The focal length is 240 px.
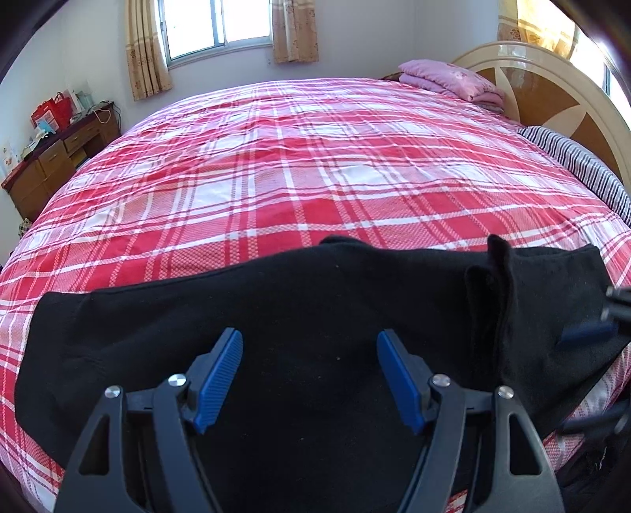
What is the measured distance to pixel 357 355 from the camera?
0.372ft

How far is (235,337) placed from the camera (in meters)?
0.104

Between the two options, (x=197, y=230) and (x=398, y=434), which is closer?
(x=398, y=434)

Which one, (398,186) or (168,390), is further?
(398,186)

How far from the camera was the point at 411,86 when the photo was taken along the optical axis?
94.8 centimetres

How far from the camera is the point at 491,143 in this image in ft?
1.211

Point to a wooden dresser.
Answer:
(51, 157)

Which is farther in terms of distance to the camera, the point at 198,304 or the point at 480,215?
the point at 480,215

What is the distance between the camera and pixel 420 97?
0.659 m

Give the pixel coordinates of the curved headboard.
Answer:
(552, 79)

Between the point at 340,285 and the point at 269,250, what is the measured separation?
63mm

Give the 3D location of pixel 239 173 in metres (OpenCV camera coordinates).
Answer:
(-0.077, -0.108, 0.249)

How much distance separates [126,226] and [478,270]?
0.312m

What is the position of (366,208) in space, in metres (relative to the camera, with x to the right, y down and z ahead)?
(0.051, -0.053, 0.203)

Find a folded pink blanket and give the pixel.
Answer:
(450,79)

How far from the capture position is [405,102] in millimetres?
540

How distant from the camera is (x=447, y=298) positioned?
0.126 m

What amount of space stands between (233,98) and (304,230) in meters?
0.743

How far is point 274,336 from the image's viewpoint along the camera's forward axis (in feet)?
0.384

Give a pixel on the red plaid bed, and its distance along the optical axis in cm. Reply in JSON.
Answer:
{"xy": [296, 157], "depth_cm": 26.7}

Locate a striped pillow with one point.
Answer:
(580, 166)

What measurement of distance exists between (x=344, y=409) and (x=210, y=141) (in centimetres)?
41.4
